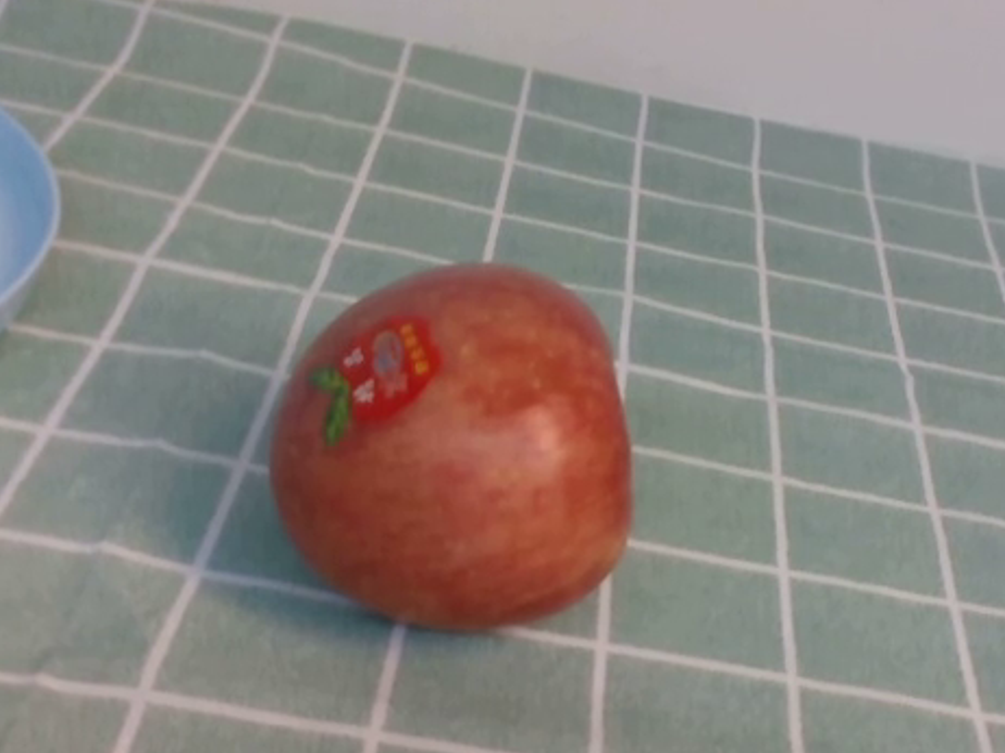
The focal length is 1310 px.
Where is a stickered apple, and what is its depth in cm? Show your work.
Pixel: (451, 445)
Opposite edges: (450, 268), (450, 630)
Apparent span = 630 - 268 = 362 px
True span ≈ 8.4 cm
Depth = focal length × true span / apparent span = 1310 × 8.4 / 362 = 30.4 cm
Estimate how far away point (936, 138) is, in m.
0.587
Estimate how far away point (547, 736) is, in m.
0.319
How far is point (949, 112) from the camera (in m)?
0.578
